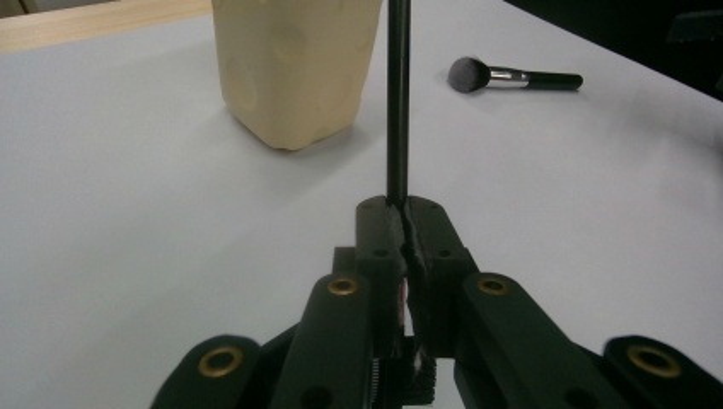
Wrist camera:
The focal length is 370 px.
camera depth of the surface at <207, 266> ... 8in
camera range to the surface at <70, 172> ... 8in
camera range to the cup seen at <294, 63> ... 8in
